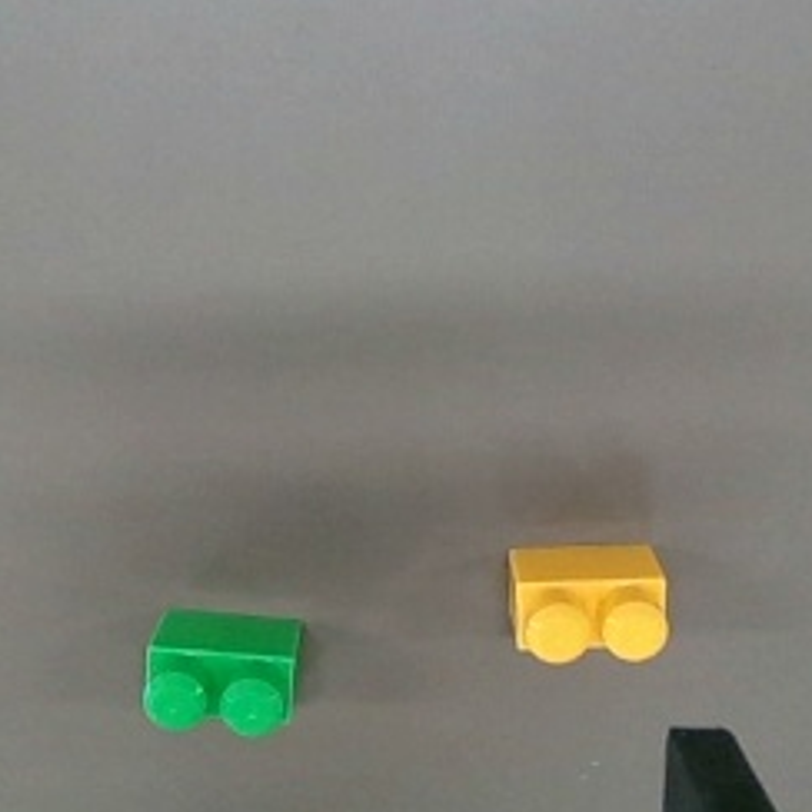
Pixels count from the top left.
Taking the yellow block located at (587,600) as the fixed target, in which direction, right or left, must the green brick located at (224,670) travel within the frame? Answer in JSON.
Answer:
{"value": "right"}
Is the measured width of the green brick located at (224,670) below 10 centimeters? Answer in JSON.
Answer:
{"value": true}
